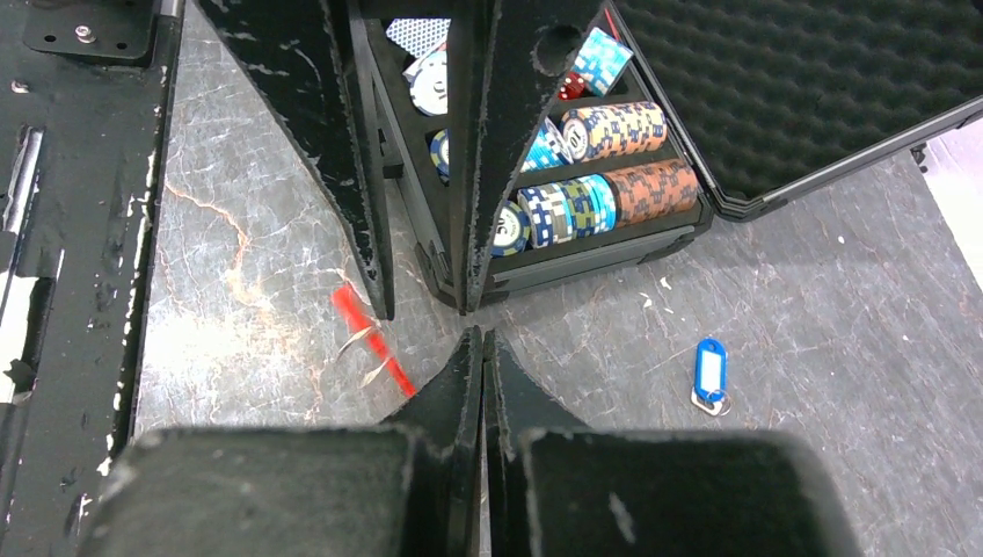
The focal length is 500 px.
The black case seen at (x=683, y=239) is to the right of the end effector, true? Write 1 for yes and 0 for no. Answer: 1
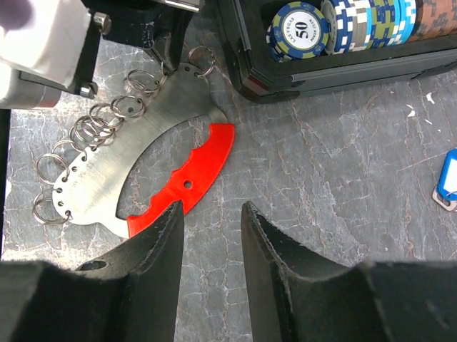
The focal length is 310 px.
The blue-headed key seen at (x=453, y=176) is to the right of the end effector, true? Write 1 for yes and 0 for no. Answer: 1
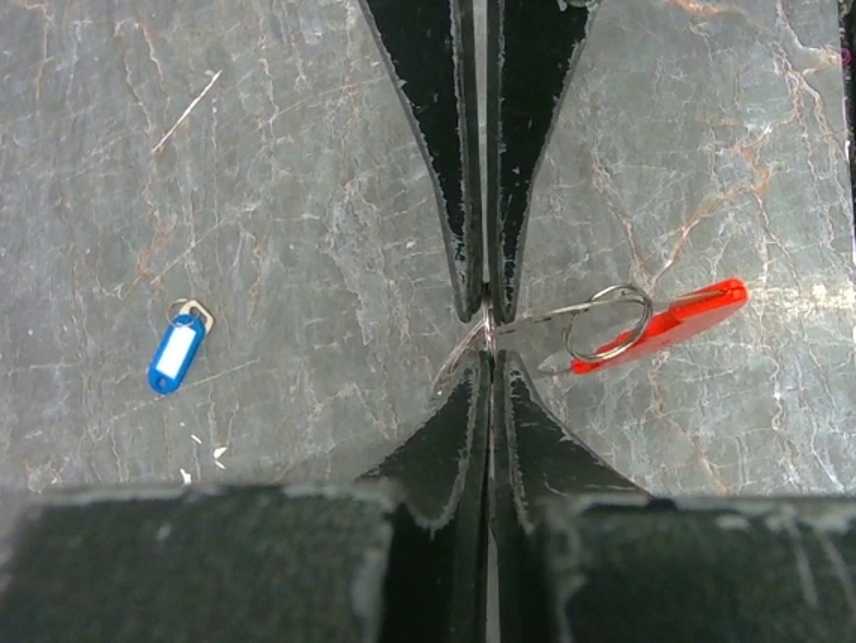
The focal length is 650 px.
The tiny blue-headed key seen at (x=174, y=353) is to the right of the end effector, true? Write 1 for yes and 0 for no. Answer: 0
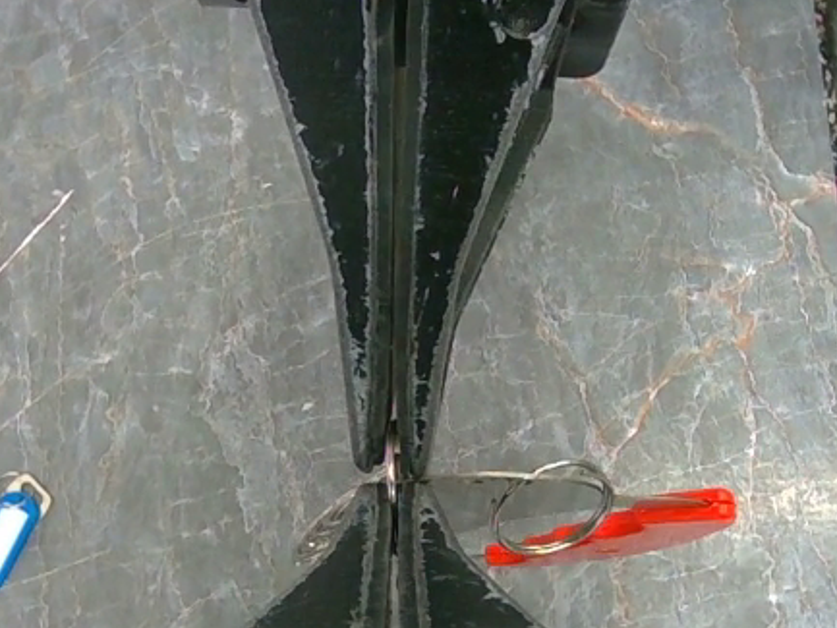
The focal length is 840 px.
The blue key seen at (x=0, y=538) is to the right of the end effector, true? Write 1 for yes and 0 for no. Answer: 0
